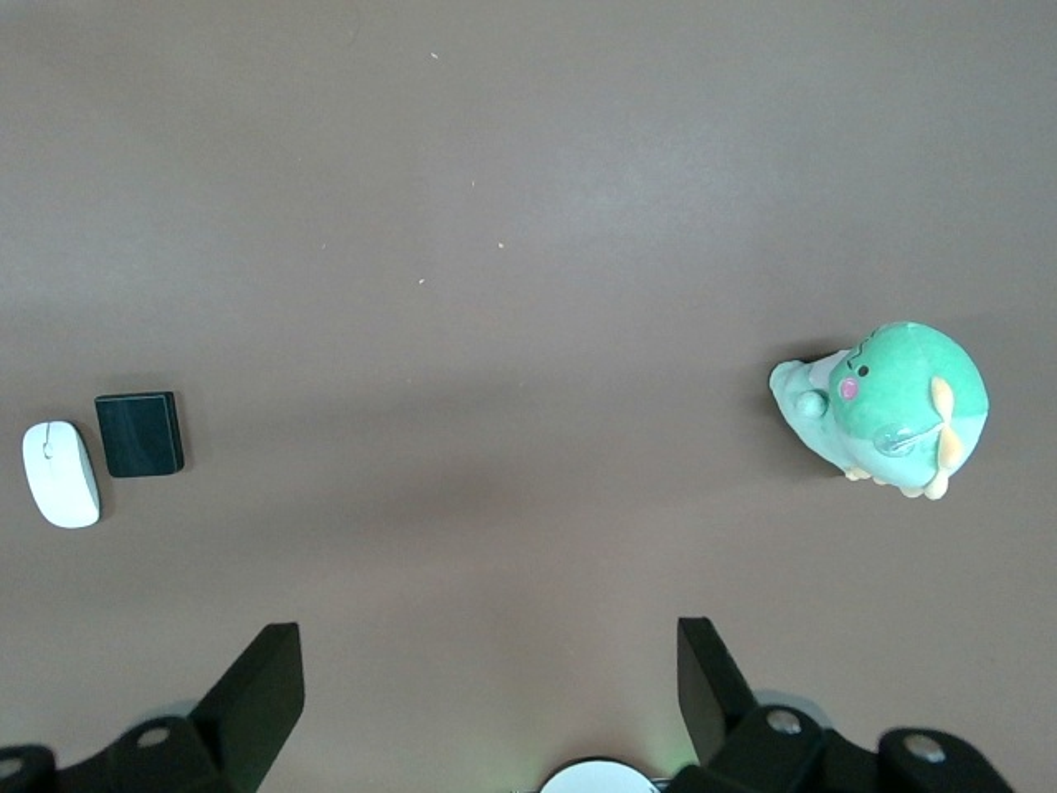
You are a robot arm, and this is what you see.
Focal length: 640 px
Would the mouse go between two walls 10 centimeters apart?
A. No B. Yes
B

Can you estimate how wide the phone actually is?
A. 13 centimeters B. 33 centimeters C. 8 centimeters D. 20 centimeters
C

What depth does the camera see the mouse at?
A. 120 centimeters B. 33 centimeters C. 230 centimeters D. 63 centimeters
D

